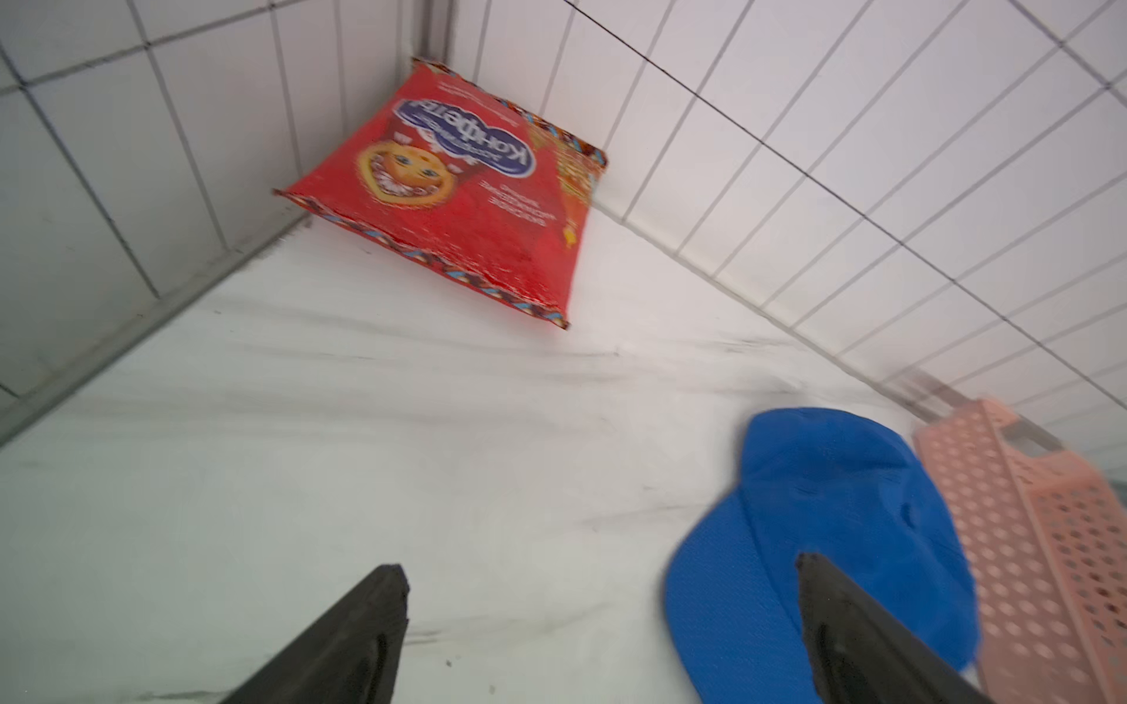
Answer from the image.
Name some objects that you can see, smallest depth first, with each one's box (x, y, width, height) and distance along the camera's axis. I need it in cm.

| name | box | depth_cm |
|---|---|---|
| blue cloth | [665, 408, 314, 296] | 27.9 |
| red candy bag | [278, 60, 328, 268] | 31.6 |

